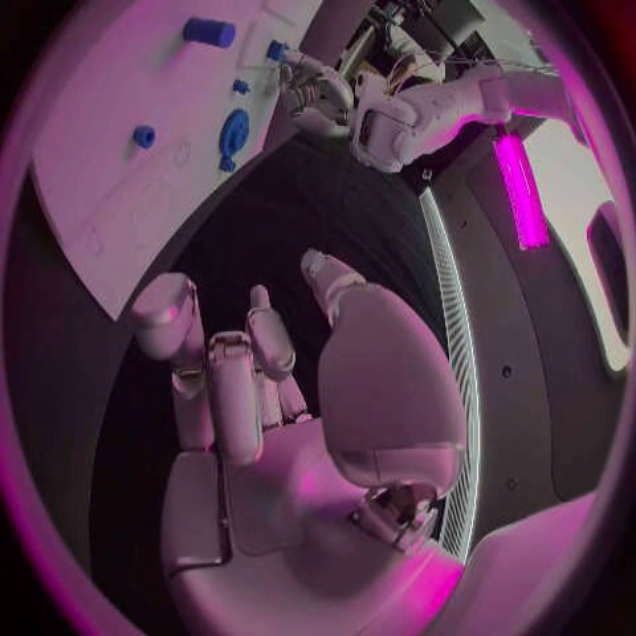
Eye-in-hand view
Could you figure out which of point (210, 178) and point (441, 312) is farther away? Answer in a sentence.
Point (441, 312) is further.
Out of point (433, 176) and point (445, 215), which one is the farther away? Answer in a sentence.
That's point (433, 176).
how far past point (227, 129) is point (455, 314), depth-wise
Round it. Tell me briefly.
Roughly 1.5 m.
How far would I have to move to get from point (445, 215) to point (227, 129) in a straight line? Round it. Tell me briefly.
Somewhere around 3.1 m.
